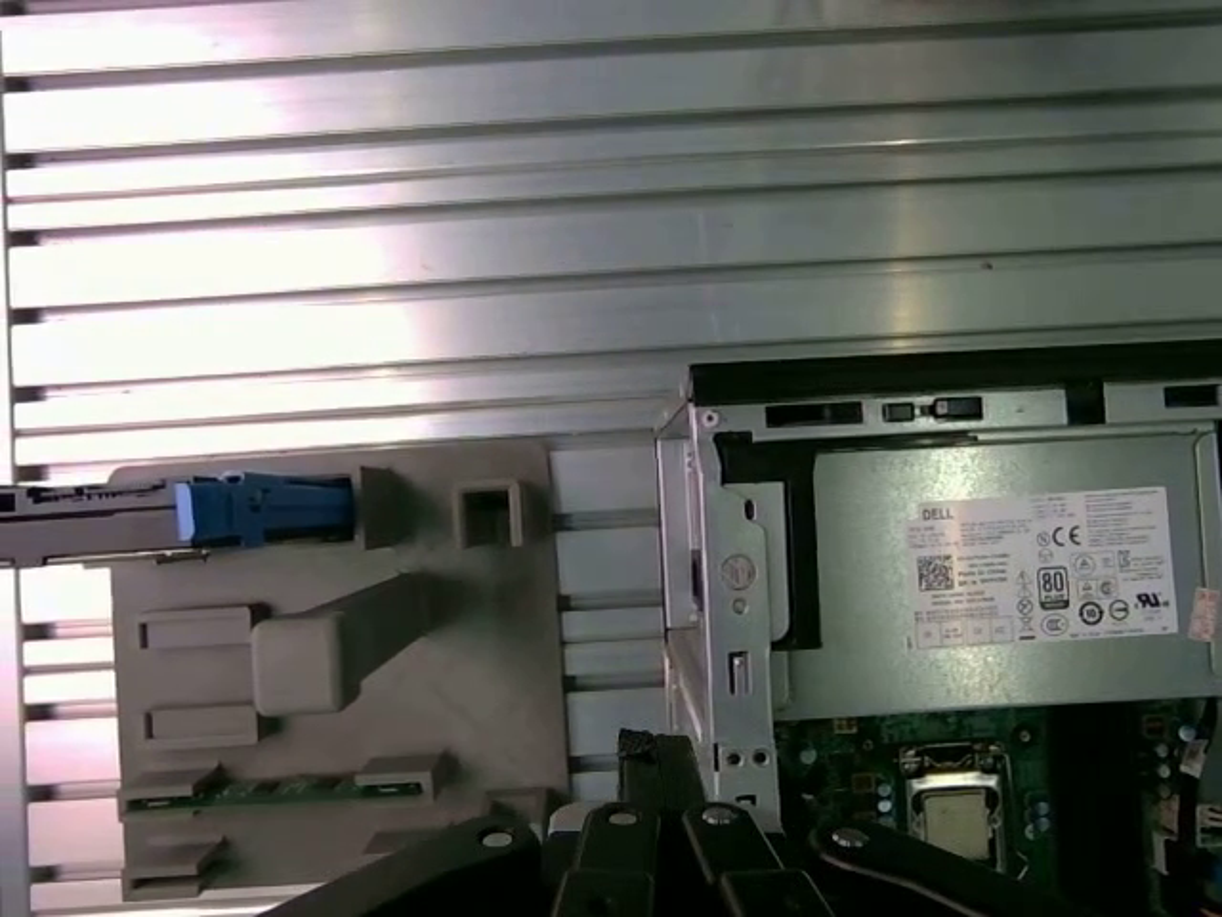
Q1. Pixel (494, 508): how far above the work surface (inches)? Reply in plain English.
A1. Measured up from the work surface, pixel (494, 508) is at 0.7 inches.

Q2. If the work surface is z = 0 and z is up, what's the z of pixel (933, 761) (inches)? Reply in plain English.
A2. Measured up from the work surface, pixel (933, 761) is at 0.8 inches.

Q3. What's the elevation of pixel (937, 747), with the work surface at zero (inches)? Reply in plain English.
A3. Measured up from the work surface, pixel (937, 747) is at 0.7 inches.

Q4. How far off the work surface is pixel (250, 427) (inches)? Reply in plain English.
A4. Pixel (250, 427) is 0.0 inches above the work surface.

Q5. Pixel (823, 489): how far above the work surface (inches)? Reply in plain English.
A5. Relative to the work surface, the height of pixel (823, 489) is 6.2 inches.

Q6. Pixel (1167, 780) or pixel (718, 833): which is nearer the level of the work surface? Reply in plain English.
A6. Of pixel (1167, 780) and pixel (718, 833), pixel (1167, 780) is lower.

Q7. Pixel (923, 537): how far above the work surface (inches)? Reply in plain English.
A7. Pixel (923, 537) is 6.2 inches above the work surface.

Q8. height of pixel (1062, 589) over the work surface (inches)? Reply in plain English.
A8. Pixel (1062, 589) is 6.2 inches above the work surface.

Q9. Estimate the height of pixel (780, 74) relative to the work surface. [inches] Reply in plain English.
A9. Relative to the work surface, the height of pixel (780, 74) is 0.0 inches.

